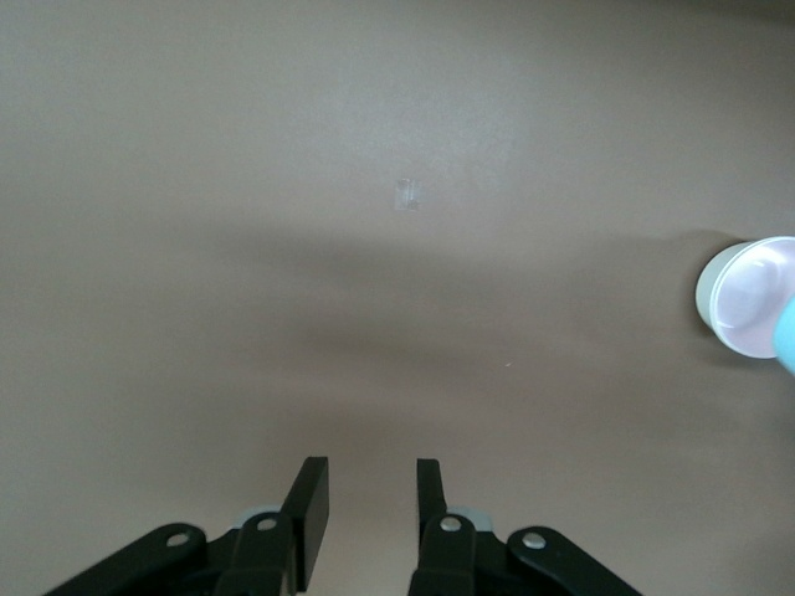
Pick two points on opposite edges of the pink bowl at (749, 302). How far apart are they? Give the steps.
Real span ≈ 11.4 cm
Edge pixels: (745, 242), (745, 355)
Span in the image = 355 - 242 = 113 px
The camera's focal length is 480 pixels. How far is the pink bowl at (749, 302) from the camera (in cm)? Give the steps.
Depth = focal length · real span / span in the image = 480 · 11.4 / 113 = 48.4 cm
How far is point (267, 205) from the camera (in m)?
0.474
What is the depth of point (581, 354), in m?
0.516
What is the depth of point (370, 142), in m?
0.461
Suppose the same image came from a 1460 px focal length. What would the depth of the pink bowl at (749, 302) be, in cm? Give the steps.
Depth = focal length · real span / span in the image = 1460 · 11.4 / 113 = 147.3 cm
